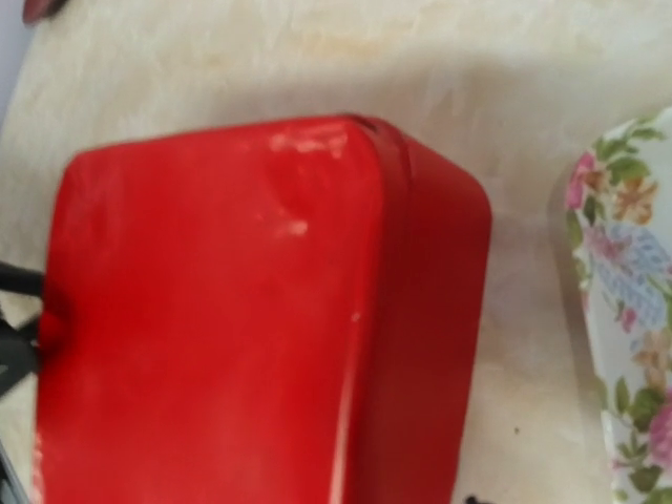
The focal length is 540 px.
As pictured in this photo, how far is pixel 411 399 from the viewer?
136 mm

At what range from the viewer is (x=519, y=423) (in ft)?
0.510

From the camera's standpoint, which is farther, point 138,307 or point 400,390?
point 138,307

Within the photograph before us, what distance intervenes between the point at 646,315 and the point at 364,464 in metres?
0.088

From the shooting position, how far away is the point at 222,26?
0.298 metres

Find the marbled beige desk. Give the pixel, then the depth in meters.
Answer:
(263, 63), 0.267 meters

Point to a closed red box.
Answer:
(242, 316)

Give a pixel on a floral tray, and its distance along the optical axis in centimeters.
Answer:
[630,316], 14.0 centimeters

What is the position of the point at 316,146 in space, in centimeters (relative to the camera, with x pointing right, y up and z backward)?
(-0.4, 2.8, -13.9)

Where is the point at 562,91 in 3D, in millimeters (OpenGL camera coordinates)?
(77, 54, -166)

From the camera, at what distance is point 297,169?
14.2cm

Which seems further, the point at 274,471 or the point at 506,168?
the point at 506,168

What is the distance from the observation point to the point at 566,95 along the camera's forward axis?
16.5 cm

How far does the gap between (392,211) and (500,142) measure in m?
0.075

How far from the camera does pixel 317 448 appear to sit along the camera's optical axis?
0.407 ft

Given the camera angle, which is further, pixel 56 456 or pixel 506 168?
pixel 56 456

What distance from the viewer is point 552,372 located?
152 mm

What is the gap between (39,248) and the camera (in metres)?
0.422

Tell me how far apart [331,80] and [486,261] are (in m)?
0.114

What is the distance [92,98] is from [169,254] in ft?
0.951
